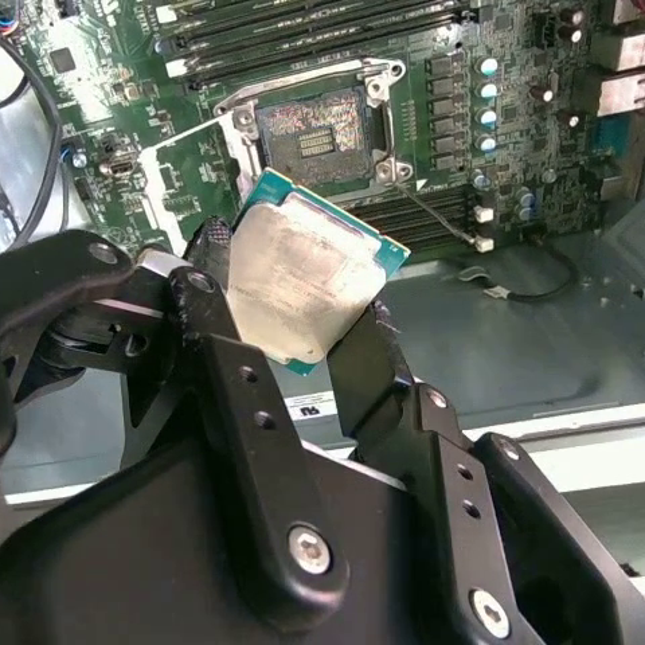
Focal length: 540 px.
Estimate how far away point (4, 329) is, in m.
0.075
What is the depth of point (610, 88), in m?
0.252
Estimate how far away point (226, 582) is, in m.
0.062
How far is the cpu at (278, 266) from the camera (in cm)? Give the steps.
Actual size ≈ 3.9 cm
Edges: (231, 239), (360, 315)
Apparent size = √((360 − 231)² + (315 − 239)²) = 150 px
Distance from the camera = focal length × actual size ÷ apparent size = 540 × 3.9 ÷ 150 = 14.0 cm
